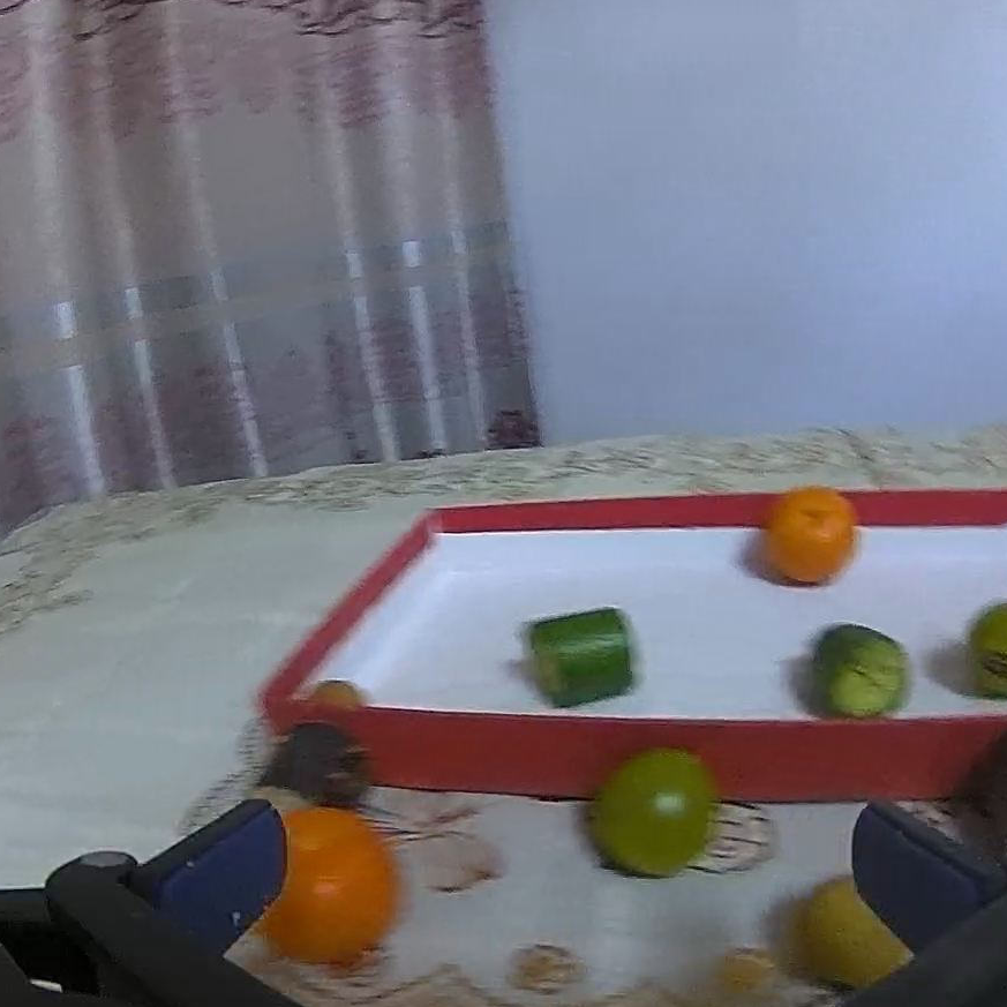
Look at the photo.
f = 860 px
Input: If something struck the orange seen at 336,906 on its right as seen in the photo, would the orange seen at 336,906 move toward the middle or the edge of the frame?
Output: The edge.
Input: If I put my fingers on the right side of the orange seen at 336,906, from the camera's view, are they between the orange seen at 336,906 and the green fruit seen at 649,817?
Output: Yes.
